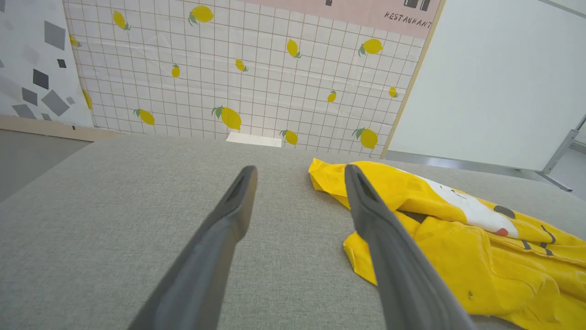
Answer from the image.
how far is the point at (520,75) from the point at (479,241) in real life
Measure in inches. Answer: 48.1
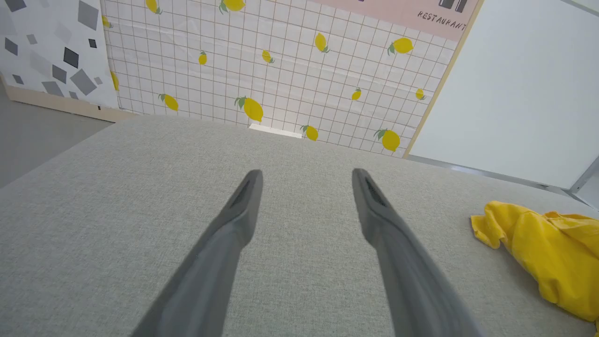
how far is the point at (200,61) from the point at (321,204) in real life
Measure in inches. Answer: 31.3
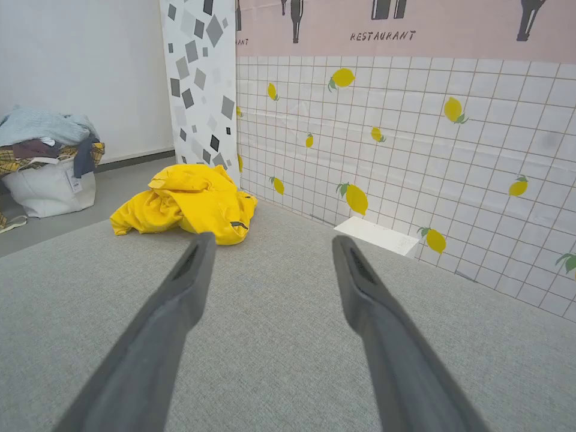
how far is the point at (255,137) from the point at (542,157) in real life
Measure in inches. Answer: 33.9
